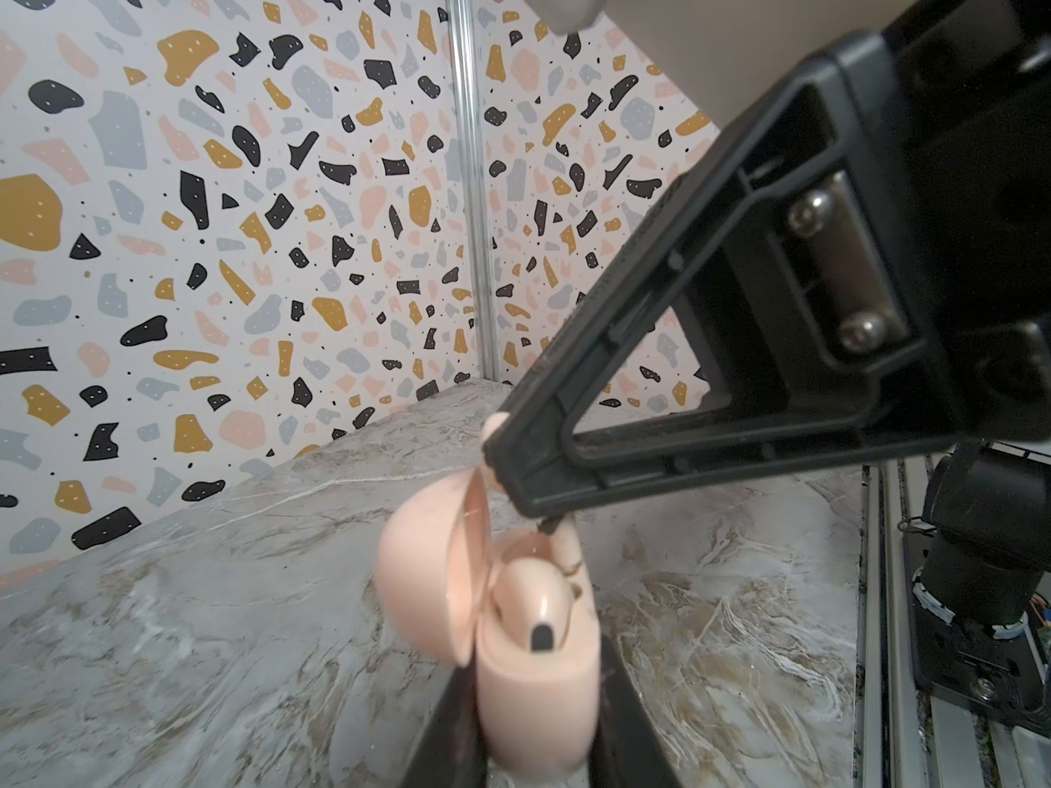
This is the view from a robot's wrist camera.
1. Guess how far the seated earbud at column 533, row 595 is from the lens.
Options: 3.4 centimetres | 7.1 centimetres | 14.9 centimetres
7.1 centimetres
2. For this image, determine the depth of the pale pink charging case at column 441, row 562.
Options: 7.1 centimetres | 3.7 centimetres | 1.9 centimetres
7.1 centimetres
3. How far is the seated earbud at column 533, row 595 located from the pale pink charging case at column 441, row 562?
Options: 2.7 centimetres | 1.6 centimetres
1.6 centimetres
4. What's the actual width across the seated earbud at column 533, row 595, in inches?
0.5 inches
